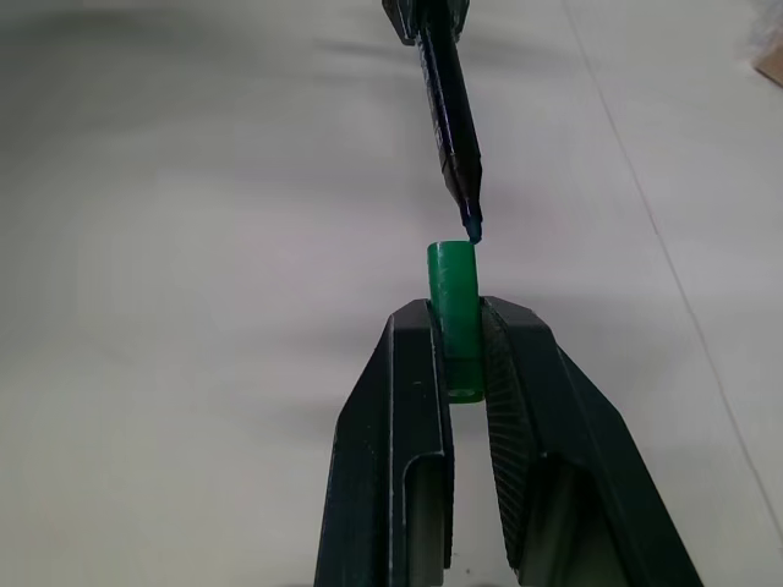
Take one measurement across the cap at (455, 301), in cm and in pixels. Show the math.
Actual size ~ 3.3 cm
Edges: (449, 241), (466, 402)
Apparent size = sqrt((466 - 449)**2 + (402 - 241)**2) = 162 px
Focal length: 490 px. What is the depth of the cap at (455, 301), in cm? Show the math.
Depth = focal length * actual size / apparent size = 490 * 3.3 / 162 = 10.0 cm
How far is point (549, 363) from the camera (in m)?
0.070
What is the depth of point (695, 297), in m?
0.280
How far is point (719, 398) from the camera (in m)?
0.247
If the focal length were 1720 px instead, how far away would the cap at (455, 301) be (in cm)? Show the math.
Depth = focal length * actual size / apparent size = 1720 * 3.3 / 162 = 35.0 cm
